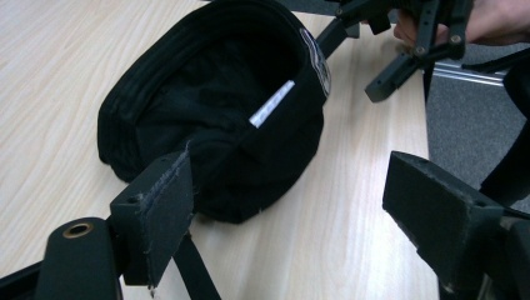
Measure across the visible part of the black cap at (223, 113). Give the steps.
Physical span ~ 17.4 cm
Endpoints: (154, 44), (293, 183)
Apparent span = sqrt((293 - 154)**2 + (183 - 44)**2) = 197 px
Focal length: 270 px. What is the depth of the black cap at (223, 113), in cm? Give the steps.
Depth = focal length * physical span / apparent span = 270 * 17.4 / 197 = 23.8 cm
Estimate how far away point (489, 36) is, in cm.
23.9
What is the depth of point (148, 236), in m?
0.068
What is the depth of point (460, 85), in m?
1.169
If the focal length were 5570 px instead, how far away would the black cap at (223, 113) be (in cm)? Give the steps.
Depth = focal length * physical span / apparent span = 5570 * 17.4 / 197 = 492.0 cm
